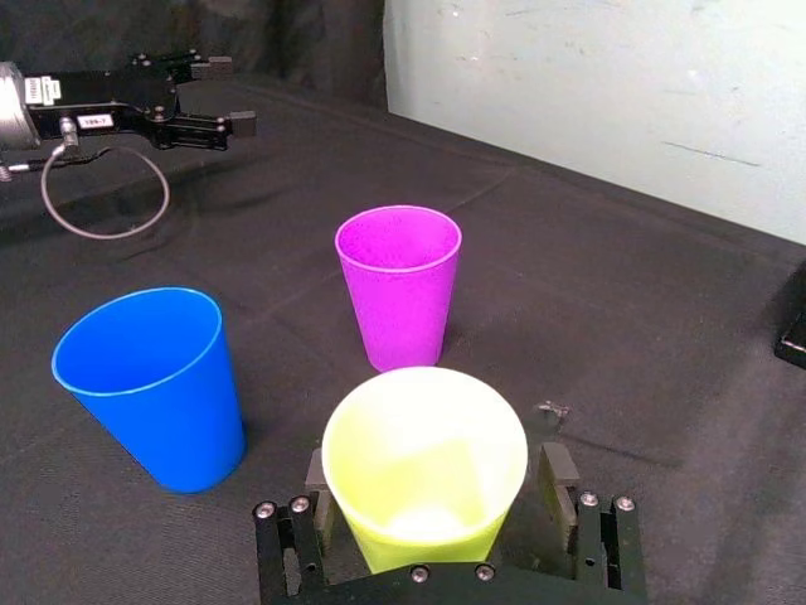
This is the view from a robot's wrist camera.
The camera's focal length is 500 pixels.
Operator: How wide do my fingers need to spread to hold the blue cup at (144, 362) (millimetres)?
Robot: About 58 mm
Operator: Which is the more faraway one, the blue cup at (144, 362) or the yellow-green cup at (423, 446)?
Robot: The blue cup
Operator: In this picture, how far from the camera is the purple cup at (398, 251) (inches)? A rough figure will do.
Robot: About 11 in
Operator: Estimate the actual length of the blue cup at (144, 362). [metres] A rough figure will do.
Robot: About 0.09 m
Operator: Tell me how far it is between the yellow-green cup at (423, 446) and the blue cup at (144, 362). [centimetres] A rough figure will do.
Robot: About 14 cm
